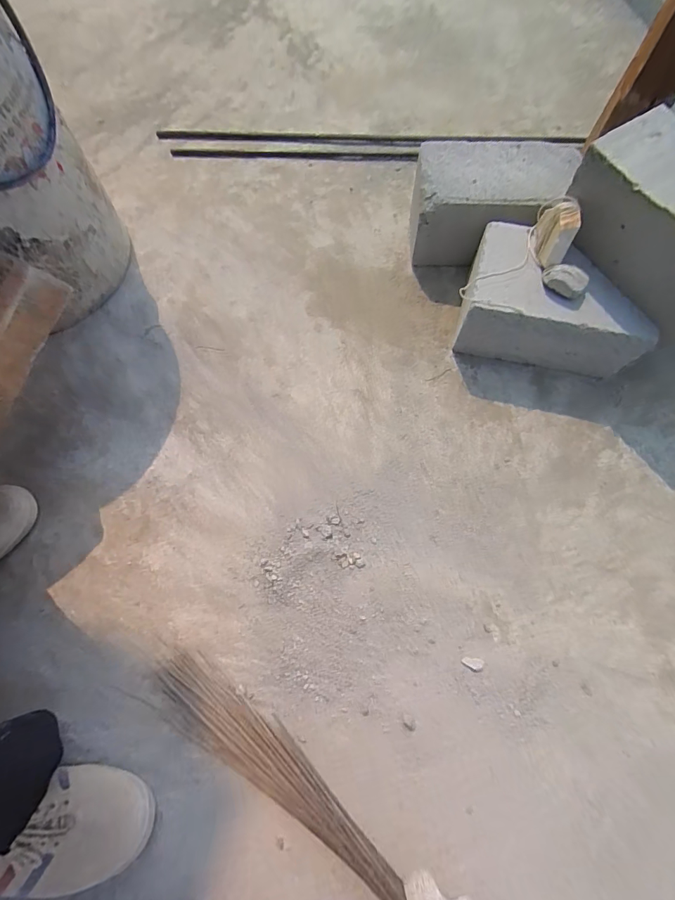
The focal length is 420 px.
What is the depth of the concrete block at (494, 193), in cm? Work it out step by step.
Endpoints: (412, 189), (567, 189)
Actual size: about 20.8 cm
Size in pixels = 567 - 412 = 155 px
Distance from the camera = focal length * actual size / size in pixels = 420 * 20.8 / 155 = 56.4 cm
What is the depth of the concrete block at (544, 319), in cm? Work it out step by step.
Endpoints: (461, 296), (657, 330)
Actual size: about 24.5 cm
Size in pixels = sqrt((657 - 461)^2 + (330 - 296)^2) = 199 px
Distance from the camera = focal length * actual size / size in pixels = 420 * 24.5 / 199 = 51.7 cm
